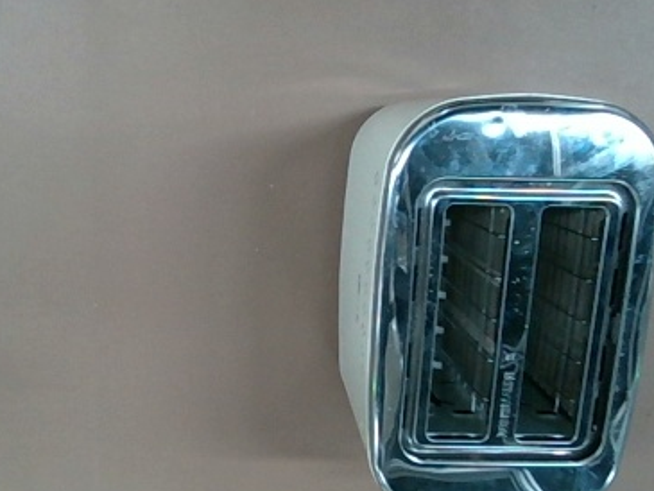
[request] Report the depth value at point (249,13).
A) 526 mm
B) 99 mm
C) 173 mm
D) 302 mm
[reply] A
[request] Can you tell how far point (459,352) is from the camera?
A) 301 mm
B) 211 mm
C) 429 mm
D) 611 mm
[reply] C
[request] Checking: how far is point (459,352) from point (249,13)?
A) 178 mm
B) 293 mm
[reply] B
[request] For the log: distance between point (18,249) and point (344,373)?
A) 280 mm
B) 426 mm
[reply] A
